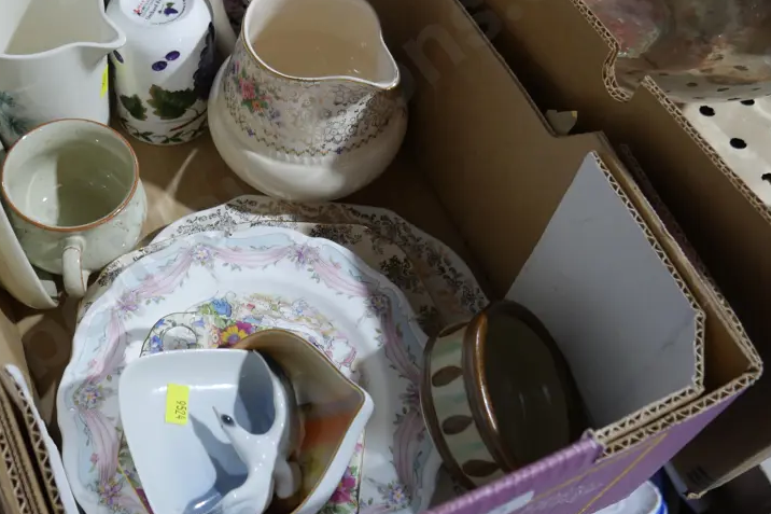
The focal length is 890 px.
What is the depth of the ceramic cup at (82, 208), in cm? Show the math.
Edge pixels: (75, 119), (75, 298)
Real size ≈ 12.9 cm
Apparent size = 298 - 119 = 179 px
Distance from the camera = focal length · real size / apparent size = 890 · 12.9 / 179 = 64.1 cm
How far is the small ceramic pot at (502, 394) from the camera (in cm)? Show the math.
Edge pixels: (462, 323), (528, 466)
Real size ≈ 8.9 cm
Apparent size = √((528 - 462)² + (466 - 323)²) = 157 px
Distance from the camera = focal length · real size / apparent size = 890 · 8.9 / 157 = 50.5 cm
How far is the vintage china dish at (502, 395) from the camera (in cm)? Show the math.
Edge pixels: (459, 323), (531, 464)
Real size ≈ 9.0 cm
Apparent size = √((531 - 459)² + (464 - 323)²) = 158 px
Distance from the camera = focal length · real size / apparent size = 890 · 9.0 / 158 = 50.7 cm
